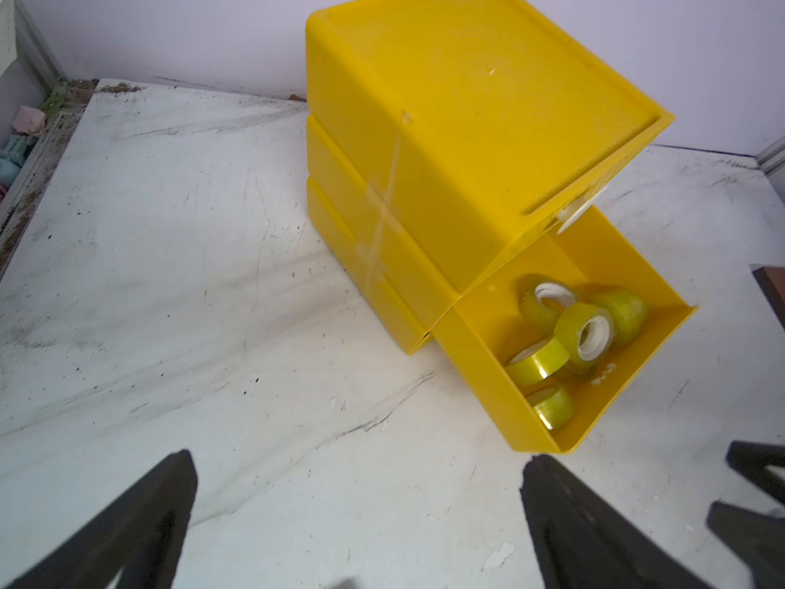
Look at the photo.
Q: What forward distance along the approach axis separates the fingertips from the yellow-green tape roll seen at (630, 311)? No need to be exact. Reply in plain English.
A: I'd say 8 in.
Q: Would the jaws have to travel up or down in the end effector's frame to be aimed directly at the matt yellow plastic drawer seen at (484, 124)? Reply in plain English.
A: Move the gripper up.
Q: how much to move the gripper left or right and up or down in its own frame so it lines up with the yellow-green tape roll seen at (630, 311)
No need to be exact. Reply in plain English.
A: Move the gripper 9 in to the right and 3 in down.
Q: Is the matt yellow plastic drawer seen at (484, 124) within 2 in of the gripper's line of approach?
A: No
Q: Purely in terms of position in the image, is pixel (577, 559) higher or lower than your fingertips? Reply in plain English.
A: Pixel (577, 559) is lower in the image.
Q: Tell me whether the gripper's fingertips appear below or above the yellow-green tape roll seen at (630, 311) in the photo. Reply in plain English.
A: The gripper's fingertips appear below the yellow-green tape roll seen at (630, 311) in the photo.
